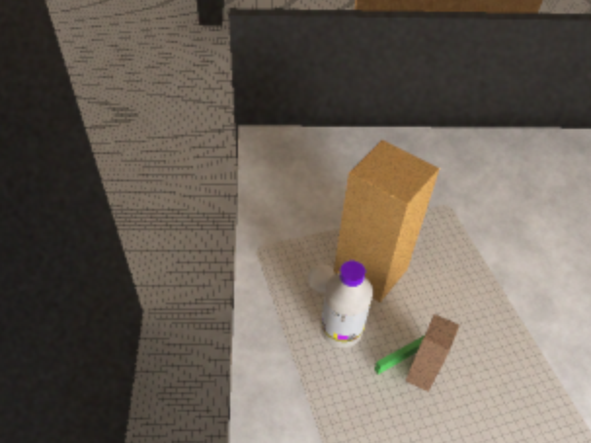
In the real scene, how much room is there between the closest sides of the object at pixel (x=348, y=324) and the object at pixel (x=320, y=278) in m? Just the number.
0.027
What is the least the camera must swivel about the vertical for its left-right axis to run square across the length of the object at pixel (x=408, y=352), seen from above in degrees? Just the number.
56
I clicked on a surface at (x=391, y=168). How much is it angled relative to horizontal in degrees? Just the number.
0
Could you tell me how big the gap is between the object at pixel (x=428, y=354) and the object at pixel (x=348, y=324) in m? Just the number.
0.077
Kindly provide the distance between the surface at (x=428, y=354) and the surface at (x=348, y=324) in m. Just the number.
0.109
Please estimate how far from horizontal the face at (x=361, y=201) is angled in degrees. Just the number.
90
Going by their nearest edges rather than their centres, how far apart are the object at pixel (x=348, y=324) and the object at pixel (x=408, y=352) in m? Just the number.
0.044
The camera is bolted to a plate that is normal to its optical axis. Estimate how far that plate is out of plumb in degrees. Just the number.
49
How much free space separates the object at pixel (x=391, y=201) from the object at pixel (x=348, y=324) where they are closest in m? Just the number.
0.040
